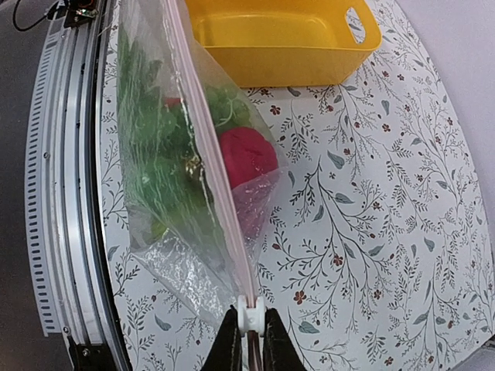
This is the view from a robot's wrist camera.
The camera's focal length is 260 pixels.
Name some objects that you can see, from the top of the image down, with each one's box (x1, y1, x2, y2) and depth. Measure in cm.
yellow plastic bin: [186, 0, 381, 87], 42.2 cm
red toy vegetable: [219, 127, 278, 189], 23.1 cm

